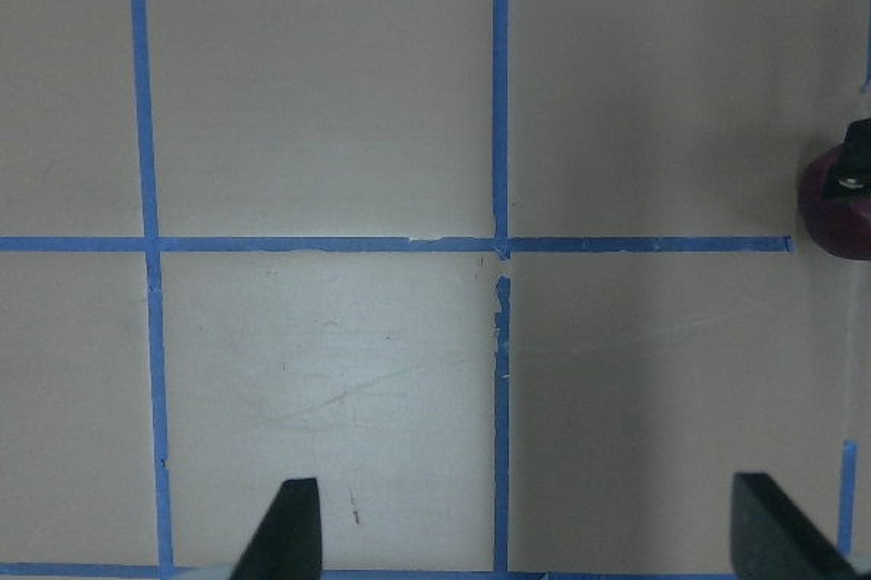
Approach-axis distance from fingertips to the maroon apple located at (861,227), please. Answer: 22.7cm in the pointing direction.
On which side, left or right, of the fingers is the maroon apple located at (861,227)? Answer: From what I can see, right.
